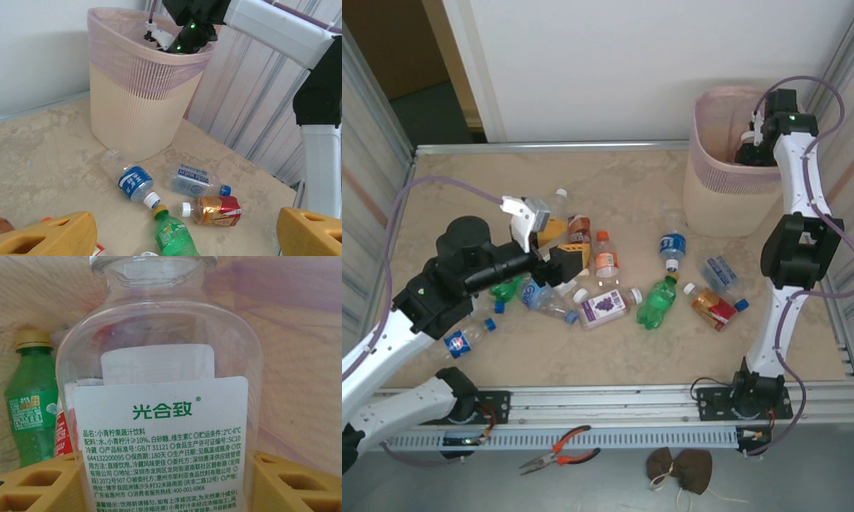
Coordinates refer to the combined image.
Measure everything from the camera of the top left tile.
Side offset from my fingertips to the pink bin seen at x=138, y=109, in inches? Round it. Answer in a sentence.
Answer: The off-center distance of the pink bin seen at x=138, y=109 from the gripper centerline is 4 in left.
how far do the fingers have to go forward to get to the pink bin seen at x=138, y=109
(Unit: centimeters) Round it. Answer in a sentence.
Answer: The gripper's remaining advance to be level with the pink bin seen at x=138, y=109 is 38 cm.
